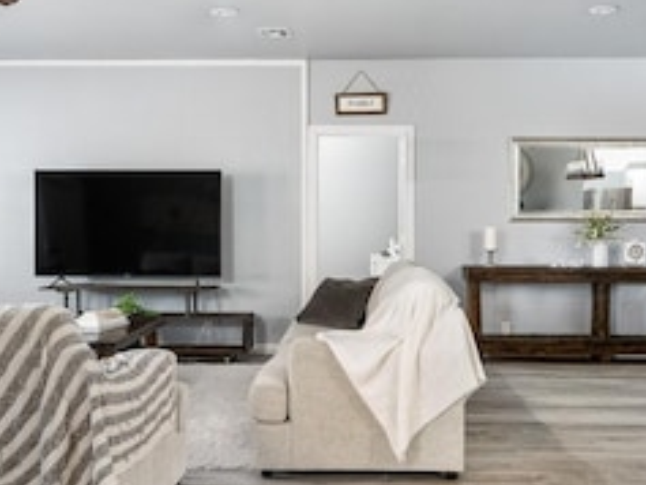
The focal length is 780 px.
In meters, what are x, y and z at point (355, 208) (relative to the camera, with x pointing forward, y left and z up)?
(8.38, -0.37, 0.37)

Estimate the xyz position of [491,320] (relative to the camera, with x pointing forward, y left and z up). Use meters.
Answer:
(6.57, -1.45, -0.66)

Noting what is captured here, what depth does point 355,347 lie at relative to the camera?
11.2 feet

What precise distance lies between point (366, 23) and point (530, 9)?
112 centimetres

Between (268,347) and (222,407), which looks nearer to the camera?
(222,407)

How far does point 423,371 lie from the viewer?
11.2 feet

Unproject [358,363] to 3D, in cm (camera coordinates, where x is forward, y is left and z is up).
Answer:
(339, -16, -53)

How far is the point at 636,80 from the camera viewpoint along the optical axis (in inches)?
257

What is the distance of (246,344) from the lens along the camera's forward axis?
649 centimetres

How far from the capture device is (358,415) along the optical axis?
11.3ft

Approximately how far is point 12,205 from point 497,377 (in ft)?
14.4

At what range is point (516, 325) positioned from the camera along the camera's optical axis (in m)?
6.56

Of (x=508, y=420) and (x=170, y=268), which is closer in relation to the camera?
(x=508, y=420)

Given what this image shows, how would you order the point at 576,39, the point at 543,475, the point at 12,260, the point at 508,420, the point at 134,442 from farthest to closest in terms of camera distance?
the point at 12,260 → the point at 576,39 → the point at 508,420 → the point at 543,475 → the point at 134,442

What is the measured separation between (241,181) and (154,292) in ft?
3.98

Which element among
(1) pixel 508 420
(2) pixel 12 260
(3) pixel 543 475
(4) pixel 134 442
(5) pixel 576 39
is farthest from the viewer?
(2) pixel 12 260

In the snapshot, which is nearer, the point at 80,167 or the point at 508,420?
the point at 508,420

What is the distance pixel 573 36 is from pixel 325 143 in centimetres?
315

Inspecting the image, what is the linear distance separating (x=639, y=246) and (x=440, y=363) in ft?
12.6

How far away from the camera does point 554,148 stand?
659cm

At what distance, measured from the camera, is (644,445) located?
12.7 feet

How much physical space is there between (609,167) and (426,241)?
1.69m

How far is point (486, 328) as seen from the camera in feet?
21.4
